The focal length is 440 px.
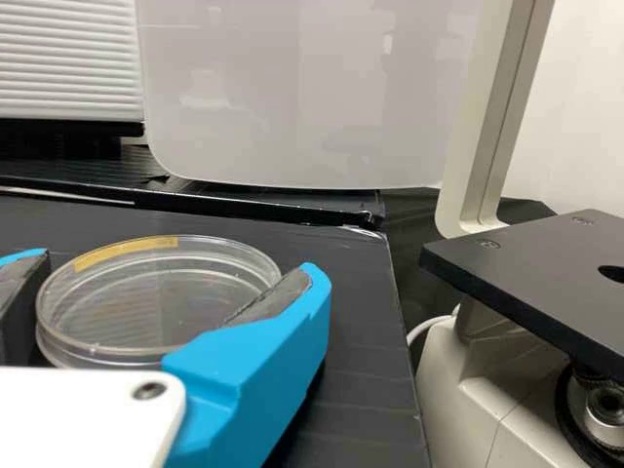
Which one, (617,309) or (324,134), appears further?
(324,134)

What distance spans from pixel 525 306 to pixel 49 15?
1.458 ft

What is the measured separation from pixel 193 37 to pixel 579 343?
1.013 feet

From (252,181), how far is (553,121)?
30.09 inches

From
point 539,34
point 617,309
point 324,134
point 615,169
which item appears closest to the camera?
point 617,309

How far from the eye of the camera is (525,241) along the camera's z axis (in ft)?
0.797

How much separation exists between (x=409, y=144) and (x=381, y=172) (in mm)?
31

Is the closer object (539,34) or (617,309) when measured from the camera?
(617,309)

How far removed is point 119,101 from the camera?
1.417ft

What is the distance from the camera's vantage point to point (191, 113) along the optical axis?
1.135ft

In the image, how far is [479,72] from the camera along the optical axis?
27.0cm

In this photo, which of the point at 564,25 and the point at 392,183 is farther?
the point at 564,25

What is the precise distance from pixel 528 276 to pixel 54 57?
1.407 ft

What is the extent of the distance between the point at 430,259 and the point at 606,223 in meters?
0.133

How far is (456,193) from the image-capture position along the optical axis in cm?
29.9

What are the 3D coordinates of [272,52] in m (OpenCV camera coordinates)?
(-0.029, -0.134, 0.327)

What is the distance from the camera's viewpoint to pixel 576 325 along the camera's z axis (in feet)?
0.543

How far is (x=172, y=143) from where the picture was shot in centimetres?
35.5

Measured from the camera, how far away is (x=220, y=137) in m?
0.352

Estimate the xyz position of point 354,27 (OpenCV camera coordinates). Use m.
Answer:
(0.031, -0.150, 0.323)

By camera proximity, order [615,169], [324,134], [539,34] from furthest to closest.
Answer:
1. [615,169]
2. [324,134]
3. [539,34]

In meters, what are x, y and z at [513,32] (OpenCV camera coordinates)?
(0.116, -0.116, 0.255)

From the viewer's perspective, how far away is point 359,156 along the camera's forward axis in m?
0.360
